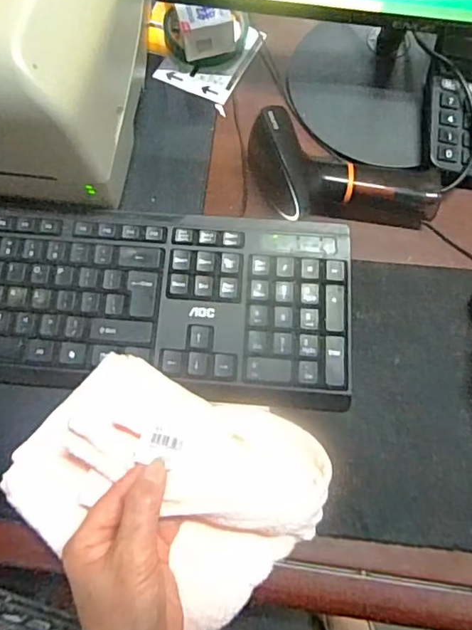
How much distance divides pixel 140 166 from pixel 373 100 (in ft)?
0.759

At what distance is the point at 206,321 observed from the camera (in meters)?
0.426

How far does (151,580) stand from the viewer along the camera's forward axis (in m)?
0.338

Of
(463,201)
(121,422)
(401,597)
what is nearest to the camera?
(121,422)

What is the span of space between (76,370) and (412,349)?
255 mm

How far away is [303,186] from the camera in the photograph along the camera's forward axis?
43.1 cm

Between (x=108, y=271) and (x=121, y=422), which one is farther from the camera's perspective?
(x=108, y=271)

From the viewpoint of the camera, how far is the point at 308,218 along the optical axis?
17.29 inches

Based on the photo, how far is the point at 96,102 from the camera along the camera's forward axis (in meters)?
0.360

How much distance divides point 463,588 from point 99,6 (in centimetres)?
45.5

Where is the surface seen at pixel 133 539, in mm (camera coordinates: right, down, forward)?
(-57, 115, 334)

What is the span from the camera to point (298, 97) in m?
0.504

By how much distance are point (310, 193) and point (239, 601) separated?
27.8 cm

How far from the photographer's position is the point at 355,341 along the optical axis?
447mm

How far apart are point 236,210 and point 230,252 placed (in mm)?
53

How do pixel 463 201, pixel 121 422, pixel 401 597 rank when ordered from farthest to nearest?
pixel 463 201 > pixel 401 597 > pixel 121 422

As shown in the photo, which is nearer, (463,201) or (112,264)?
(112,264)

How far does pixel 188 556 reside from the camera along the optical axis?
389mm

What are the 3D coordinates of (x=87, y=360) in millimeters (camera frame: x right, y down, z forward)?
(-110, 29, 421)

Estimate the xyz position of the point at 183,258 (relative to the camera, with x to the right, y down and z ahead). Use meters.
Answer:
(-0.042, -0.048, 0.431)

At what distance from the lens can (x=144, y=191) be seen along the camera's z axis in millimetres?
473

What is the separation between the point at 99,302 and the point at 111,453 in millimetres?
114

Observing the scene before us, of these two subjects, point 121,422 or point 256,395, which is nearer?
point 121,422
